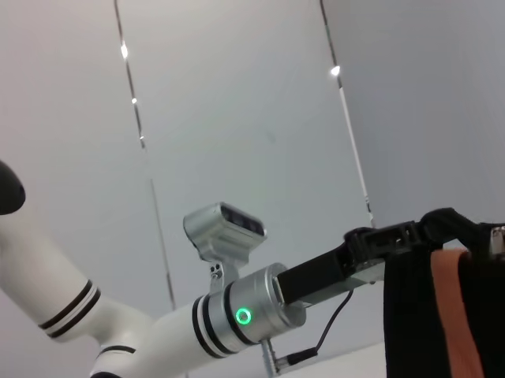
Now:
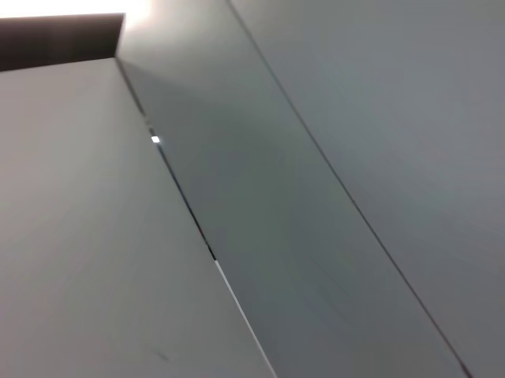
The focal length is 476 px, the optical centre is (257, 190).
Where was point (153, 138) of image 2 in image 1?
out of view
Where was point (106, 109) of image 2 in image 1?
out of view
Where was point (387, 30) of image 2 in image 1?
out of view
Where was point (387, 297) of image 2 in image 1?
out of view
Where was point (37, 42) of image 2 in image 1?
out of view
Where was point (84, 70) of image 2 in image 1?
out of view
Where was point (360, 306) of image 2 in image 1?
[482, 118]
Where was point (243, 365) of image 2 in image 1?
[339, 162]
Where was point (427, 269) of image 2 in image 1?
out of view
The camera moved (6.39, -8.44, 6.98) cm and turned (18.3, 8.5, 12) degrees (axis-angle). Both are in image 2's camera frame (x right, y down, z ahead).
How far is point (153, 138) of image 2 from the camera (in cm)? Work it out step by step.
In image 1: out of view, so can't triangulate
Estimated depth ≈ 101.6 cm
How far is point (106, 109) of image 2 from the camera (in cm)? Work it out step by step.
In image 1: out of view, so can't triangulate
Estimated depth ≈ 101.0 cm
